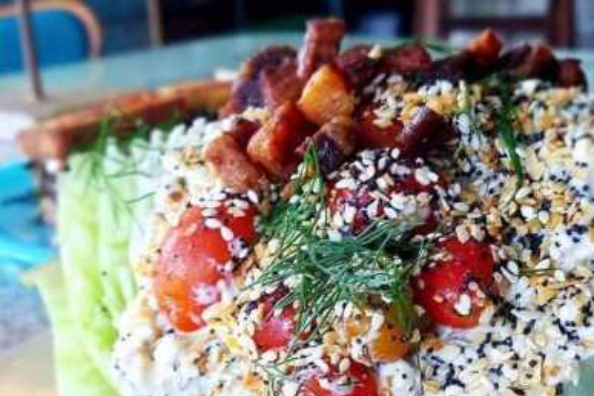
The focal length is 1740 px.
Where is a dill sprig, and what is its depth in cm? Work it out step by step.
Position in the image: (336, 260)
Endpoints: (266, 218), (415, 309)
Apparent size = √((415 − 266)² + (309 − 218)²) = 175 px
True size ≈ 3.5 cm
Distance = focal length × true size / apparent size = 1740 × 3.5 / 175 = 34.8 cm
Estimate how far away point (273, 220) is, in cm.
36.8
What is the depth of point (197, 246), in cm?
36.7
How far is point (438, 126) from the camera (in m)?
0.370
